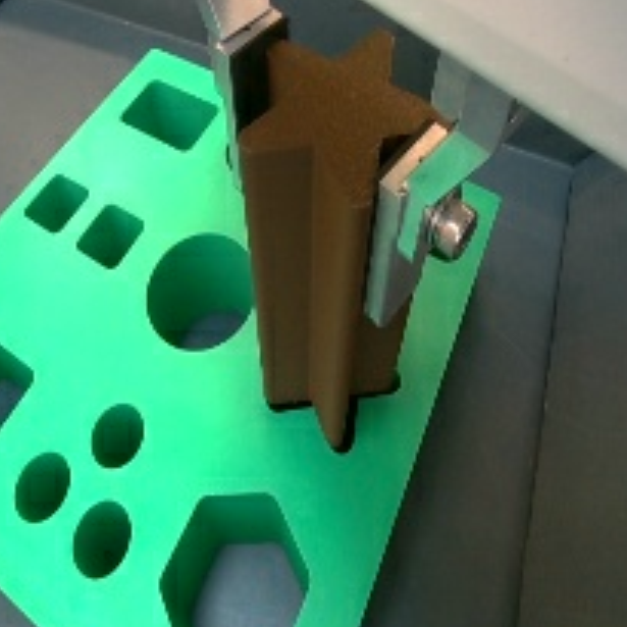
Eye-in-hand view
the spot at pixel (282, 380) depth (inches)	6.9
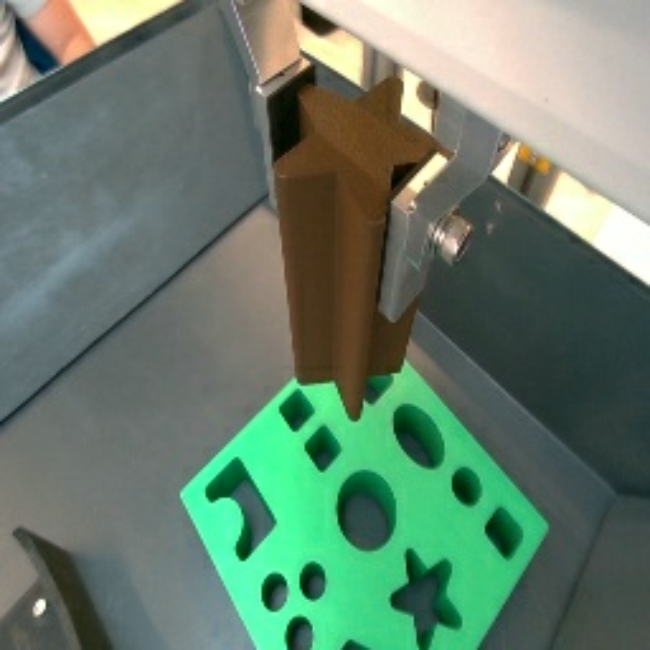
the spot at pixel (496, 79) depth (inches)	2.8
